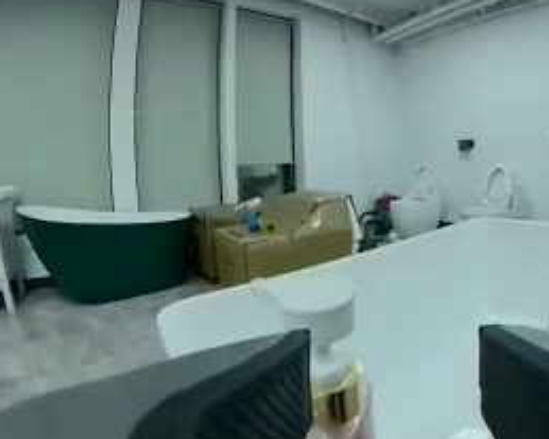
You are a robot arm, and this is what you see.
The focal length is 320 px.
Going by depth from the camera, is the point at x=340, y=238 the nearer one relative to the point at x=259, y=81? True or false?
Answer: True.
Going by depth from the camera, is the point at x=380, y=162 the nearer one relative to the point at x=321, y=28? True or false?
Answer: False.
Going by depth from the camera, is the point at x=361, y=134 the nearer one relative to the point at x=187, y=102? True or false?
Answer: False.
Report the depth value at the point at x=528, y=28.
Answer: I'd estimate 2.28 metres.
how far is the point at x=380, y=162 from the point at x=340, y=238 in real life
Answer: They're about 2.46 metres apart.
